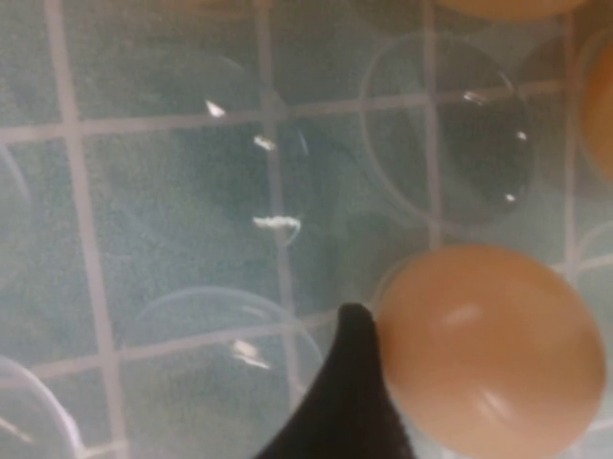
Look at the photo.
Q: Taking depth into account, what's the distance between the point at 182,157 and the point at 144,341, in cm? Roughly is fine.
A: 4
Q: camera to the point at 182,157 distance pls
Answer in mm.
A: 129
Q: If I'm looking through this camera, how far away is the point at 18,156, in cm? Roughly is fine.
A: 12
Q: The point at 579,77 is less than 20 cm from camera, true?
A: yes
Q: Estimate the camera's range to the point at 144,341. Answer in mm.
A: 130
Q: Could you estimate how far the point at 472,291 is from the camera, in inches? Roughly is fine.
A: 5
